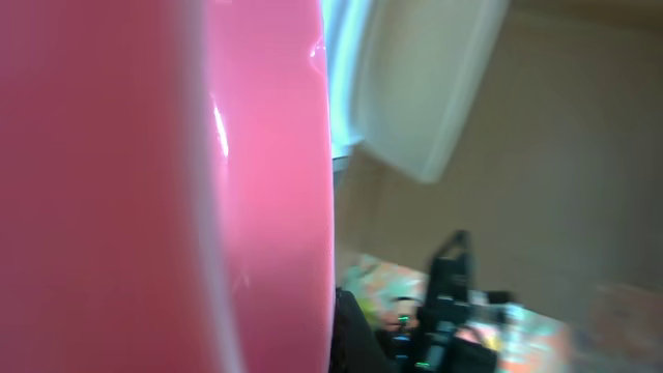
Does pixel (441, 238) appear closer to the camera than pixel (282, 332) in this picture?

no

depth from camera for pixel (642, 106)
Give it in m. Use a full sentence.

From the look of it, pixel (642, 106) is 0.796 m from the camera.

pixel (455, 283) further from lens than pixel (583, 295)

no

